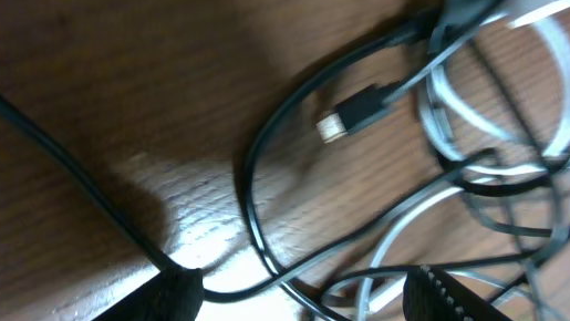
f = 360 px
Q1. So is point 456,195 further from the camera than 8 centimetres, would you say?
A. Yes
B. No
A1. A

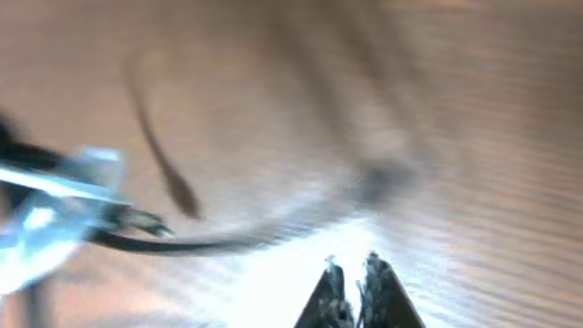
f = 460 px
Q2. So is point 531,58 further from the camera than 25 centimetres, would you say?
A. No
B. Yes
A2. A

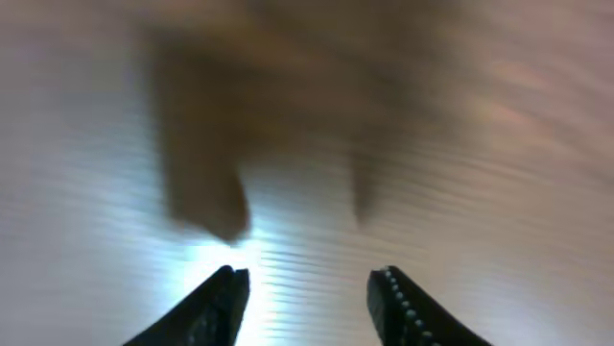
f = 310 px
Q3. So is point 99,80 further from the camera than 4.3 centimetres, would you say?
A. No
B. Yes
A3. B

